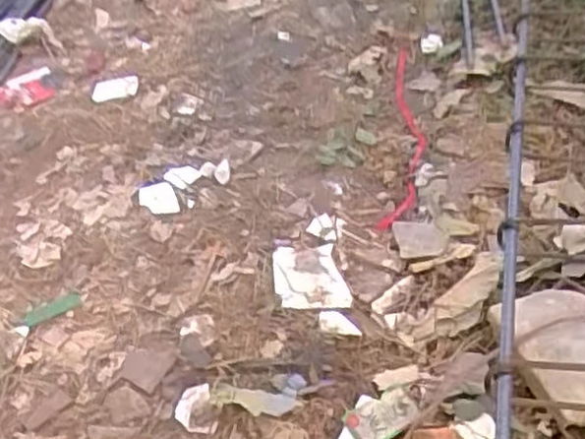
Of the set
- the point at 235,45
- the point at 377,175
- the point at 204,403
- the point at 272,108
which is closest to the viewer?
the point at 204,403

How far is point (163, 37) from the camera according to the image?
131.0 centimetres

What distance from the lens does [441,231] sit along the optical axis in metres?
0.919

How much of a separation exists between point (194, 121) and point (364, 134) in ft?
0.869

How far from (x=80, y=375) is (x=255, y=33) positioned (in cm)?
74.0

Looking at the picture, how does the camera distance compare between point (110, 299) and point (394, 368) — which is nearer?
point (394, 368)

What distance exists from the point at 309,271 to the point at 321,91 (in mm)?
386

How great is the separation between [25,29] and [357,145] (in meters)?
0.655

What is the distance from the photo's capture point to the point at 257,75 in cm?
119.9

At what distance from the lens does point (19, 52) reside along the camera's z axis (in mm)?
1267

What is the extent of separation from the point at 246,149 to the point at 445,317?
0.399 metres

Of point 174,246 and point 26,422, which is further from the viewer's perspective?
point 174,246

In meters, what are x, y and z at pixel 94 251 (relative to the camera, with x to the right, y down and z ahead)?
(-0.251, 0.041, 0.914)

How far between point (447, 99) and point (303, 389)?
0.554m

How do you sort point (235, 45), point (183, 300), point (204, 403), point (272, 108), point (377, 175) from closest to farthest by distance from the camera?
point (204, 403) < point (183, 300) < point (377, 175) < point (272, 108) < point (235, 45)

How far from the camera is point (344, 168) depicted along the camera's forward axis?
1016mm

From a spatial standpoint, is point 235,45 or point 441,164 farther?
point 235,45

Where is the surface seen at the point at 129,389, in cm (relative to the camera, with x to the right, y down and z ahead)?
(-17.4, 18.0, 76.4)

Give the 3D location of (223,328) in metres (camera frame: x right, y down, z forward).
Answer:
(-0.077, 0.122, 0.809)

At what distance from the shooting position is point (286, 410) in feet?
2.388

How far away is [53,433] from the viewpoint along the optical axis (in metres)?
0.731

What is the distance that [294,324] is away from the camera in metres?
0.807

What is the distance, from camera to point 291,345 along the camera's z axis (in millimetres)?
786
